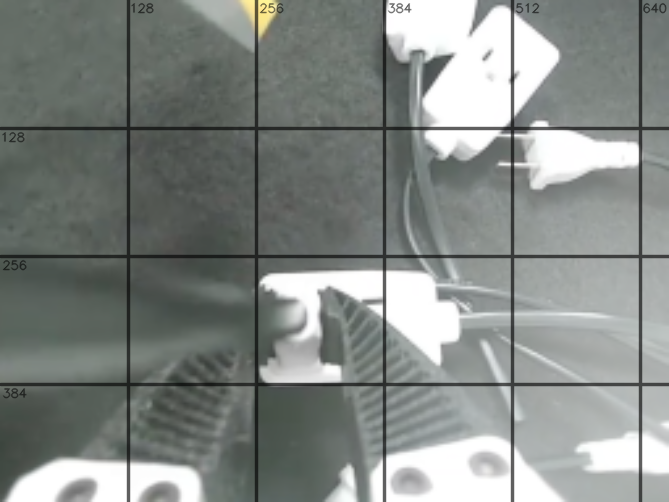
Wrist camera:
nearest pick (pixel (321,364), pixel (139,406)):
pixel (139,406)
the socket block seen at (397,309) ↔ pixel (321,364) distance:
24 millimeters
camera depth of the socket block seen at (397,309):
131 millimeters
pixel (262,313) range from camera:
116 millimeters
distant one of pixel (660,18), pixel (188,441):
pixel (660,18)
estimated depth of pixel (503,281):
166 millimeters
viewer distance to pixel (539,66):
172 millimeters
